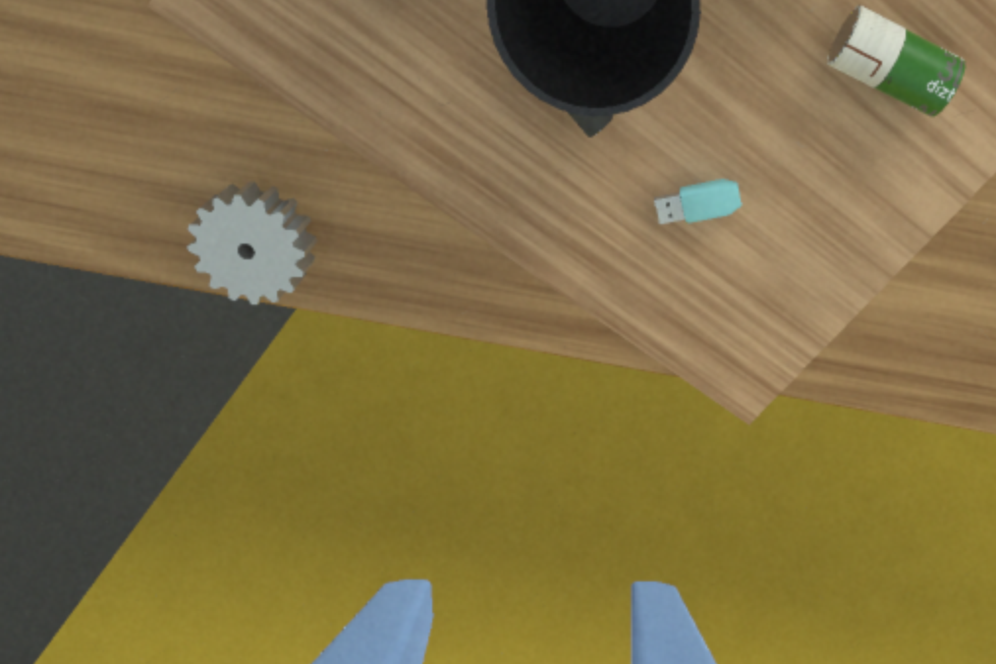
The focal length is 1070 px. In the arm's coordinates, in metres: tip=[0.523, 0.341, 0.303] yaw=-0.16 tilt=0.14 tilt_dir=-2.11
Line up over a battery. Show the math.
Battery: pixel (896, 61)
Where the gripper would land: (647, 1)
Offset right in the picture ≈ 0.102 m
Offset up in the picture ≈ -0.017 m
Picture right, in the arm's axes = (cos(yaw), sin(yaw)) = (cos(-0.16), sin(-0.16)) = (0.987, -0.159)
Picture up, in the arm's axes = (-sin(yaw), cos(yaw)) = (0.159, 0.987)
Move = offset right · picture right + offset up · picture up = 0.102 · (0.987, -0.159) + (-0.017) · (0.159, 0.987) = (0.098, -0.033) m
Target = tip + move = (0.523, 0.341) + (0.098, -0.033) = (0.621, 0.308) m
Distance to move = √(0.098² + (-0.033)²) = 0.103 m
Lined up before the move (within 0.02 m)? 0.103 ≥ 0.02, so no
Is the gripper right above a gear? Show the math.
Gear: pixel (252, 242)
Where the gripper would land: (647, 1)
Offset right in the picture ≈ -0.178 m
Offset up in the picture ≈ -0.107 m
Picture right, in the arm's axes = (cos(yaw), sin(yaw)) = (cos(-0.16), sin(-0.16)) = (0.987, -0.159)
Picture up, in the arm's axes = (-sin(yaw), cos(yaw)) = (0.159, 0.987)
Move = offset right · picture right + offset up · picture up = -0.178 · (0.987, -0.159) + (-0.107) · (0.159, 0.987) = (-0.193, -0.077) m
Target = tip + move = (0.523, 0.341) + (-0.193, -0.077) = (0.330, 0.264) m
Distance to move = √((-0.193)² + (-0.077)²) = 0.208 m
Lined up (within 0.02 m)? 0.208 ≥ 0.02, so no
